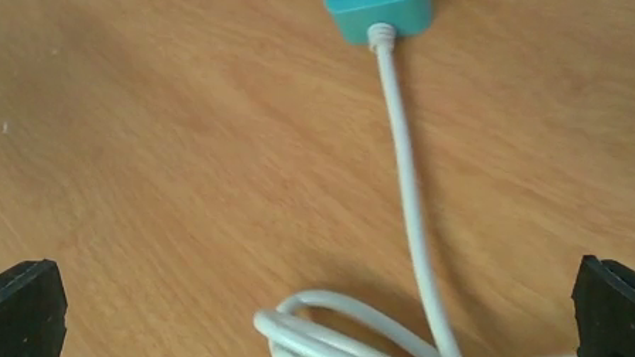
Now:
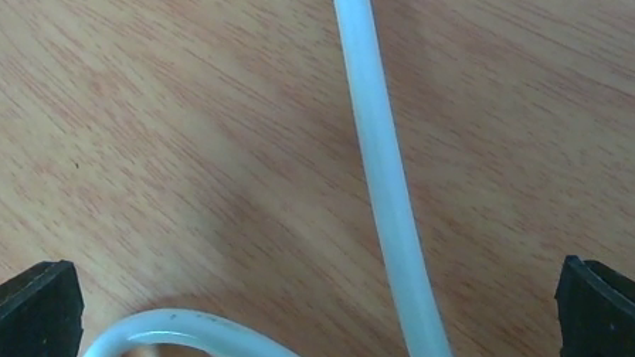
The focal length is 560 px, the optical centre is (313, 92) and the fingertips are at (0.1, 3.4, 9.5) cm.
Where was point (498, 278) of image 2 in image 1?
[469, 272]
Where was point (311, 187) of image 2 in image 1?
[383, 231]
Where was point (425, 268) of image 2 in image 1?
[433, 267]
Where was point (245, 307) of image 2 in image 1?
[353, 289]
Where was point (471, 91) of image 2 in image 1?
[458, 187]
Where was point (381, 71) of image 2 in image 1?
[416, 179]
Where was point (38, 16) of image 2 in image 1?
[258, 153]
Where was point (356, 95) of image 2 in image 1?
[403, 189]
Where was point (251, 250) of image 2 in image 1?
[356, 262]
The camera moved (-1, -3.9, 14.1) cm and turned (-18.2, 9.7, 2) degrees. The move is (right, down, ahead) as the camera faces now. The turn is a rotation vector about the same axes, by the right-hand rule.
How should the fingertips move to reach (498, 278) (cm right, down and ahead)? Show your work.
Match in image 1: (469, 272)
Lens distortion: small
With the camera's turn undone = (469, 272) rotated by (18.2, -9.7, -2) degrees = (368, 82)
Parallax in y = 82 - 278 = -196 px
Pixels from centre = 82 - 92 = -10 px
Depth = (focal length · move down - pixels from centre · move ahead) / parallax = (560 · (-3.9) - (-10) · 14.1) / (-196) = (-2184 - (-141)) / (-196) = -2043 / (-196) = 10.4 cm
Right of the camera = (x - centre x) · depth / focal length = (498 - 313) · 10.4 / 560 = 3.4 cm
Down from the camera = (y - centre y) · depth / focal length = (278 - 92) · 10.4 / 560 = 3.5 cm
From the fingertips = (right, down, depth) - fingertips = (3.4, 3.5, 10.4) - (0.1, 3.4, 9.5) = (3.3, 0.1, 0.9) cm
Is that point where the fingertips would close? maybe
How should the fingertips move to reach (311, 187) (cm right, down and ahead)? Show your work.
Match in image 1: (383, 231)
Lens distortion: small
With the camera's turn undone = (383, 231) rotated by (18.2, -9.7, -2) degrees = (288, 49)
Parallax in y = 49 - 187 = -138 px
Pixels from centre = 49 - 92 = -43 px
Depth = (focal length · move down - pixels from centre · move ahead) / parallax = (560 · (-3.9) - (-43) · 14.1) / (-138) = (-2184 - (-606.3)) / (-138) = -1577.7 / (-138) = 11.4 cm
Right of the camera = (x - centre x) · depth / focal length = (311 - 313) · 11.4 / 560 = 0.0 cm
Down from the camera = (y - centre y) · depth / focal length = (187 - 92) · 11.4 / 560 = 1.9 cm
From the fingertips = (right, down, depth) - fingertips = (0.0, 1.9, 11.4) - (0.1, 3.4, 9.5) = (-0.1, -1.5, 1.9) cm
Is that point where the fingertips would close? no
